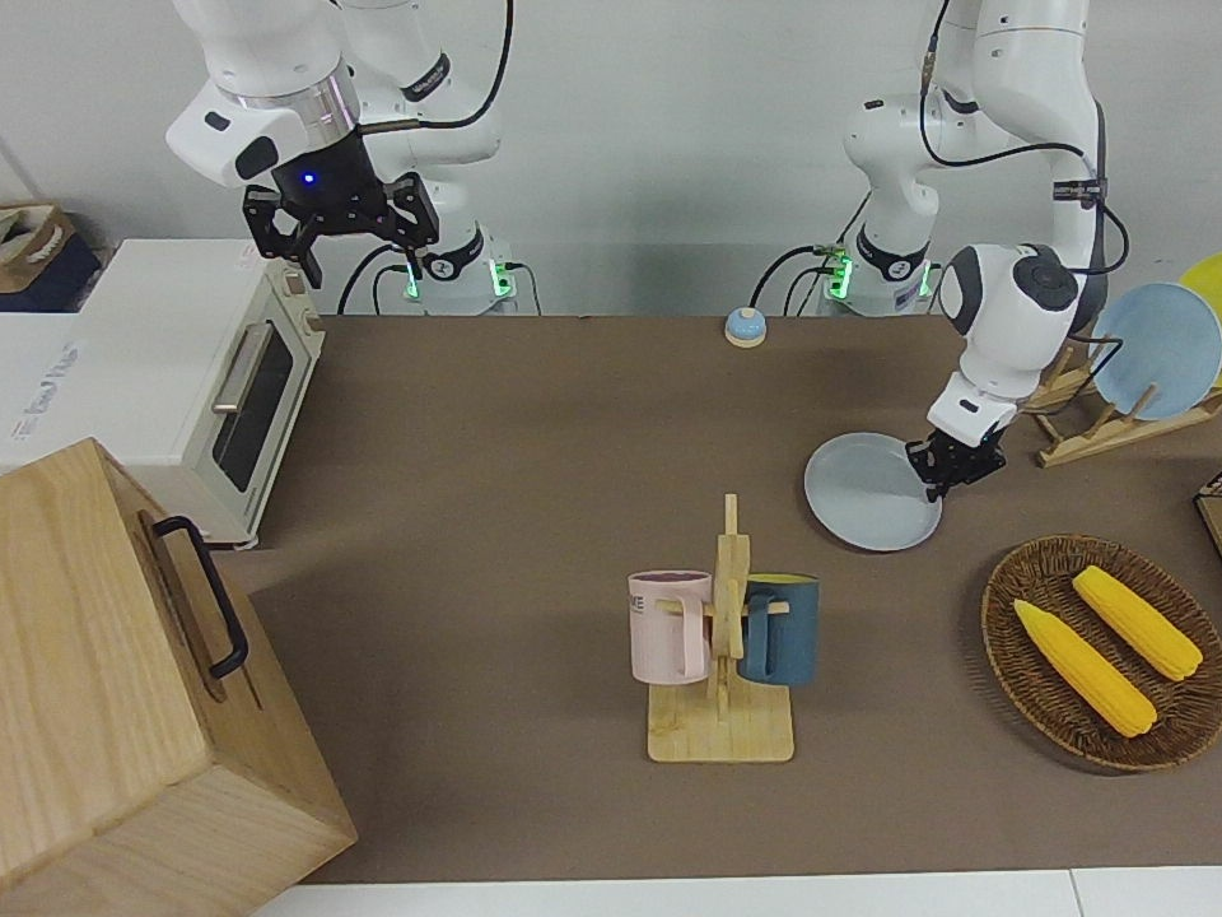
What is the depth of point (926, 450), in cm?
97.8
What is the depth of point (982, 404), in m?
0.87
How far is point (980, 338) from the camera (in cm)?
84.1
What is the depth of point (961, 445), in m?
0.93
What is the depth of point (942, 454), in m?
0.97
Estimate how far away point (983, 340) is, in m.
0.84
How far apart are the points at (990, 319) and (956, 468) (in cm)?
24.3
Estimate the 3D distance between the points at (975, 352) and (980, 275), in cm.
8.3
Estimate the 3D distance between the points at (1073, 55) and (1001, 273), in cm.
22.9
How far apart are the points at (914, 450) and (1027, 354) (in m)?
0.21
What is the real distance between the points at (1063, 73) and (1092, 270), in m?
0.21
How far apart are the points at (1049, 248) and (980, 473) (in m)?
0.28
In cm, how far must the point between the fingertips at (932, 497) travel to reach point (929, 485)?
3.2
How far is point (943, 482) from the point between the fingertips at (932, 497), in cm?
4.8
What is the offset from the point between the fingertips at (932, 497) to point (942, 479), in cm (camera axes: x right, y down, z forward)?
-0.2, -2.5, -4.6
